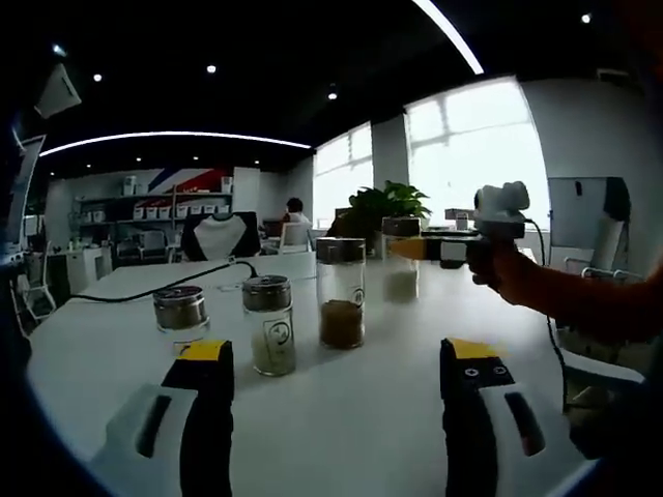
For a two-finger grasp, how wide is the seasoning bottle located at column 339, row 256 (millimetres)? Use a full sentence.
The true width of the seasoning bottle located at column 339, row 256 is 50 millimetres.
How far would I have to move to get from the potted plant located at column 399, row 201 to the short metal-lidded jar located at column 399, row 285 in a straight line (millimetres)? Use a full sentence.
The actual distance between the potted plant located at column 399, row 201 and the short metal-lidded jar located at column 399, row 285 is close to 690 millimetres.
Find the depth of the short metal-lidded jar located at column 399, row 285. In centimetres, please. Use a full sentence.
The short metal-lidded jar located at column 399, row 285 is at a depth of 29 centimetres.
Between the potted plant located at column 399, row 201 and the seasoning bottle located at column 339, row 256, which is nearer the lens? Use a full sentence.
Weighing the seasoning bottle located at column 339, row 256 against the potted plant located at column 399, row 201 for camera distance, the nearer is the seasoning bottle.
